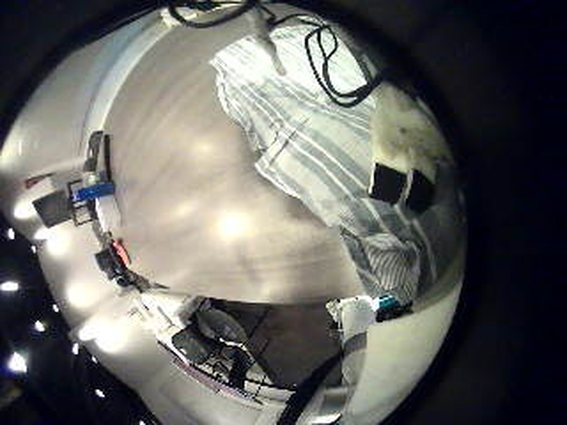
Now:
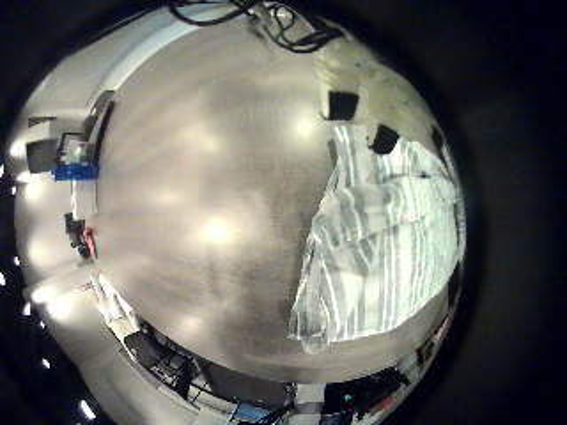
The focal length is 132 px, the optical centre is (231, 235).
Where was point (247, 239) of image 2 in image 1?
[211, 151]
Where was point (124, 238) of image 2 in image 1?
[146, 216]
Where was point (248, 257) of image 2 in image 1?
[216, 161]
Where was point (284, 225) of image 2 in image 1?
[226, 130]
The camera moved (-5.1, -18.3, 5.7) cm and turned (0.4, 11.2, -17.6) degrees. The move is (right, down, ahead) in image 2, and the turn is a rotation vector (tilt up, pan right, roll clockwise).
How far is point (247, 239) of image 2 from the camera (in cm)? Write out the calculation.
Match in image 1: (211, 151)
Lens distortion: too large to triangulate
Depth by eye ≈ 17.2 cm
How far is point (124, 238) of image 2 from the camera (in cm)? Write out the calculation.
Match in image 1: (146, 216)
Lens distortion: too large to triangulate
Depth by eye ≈ 32.0 cm
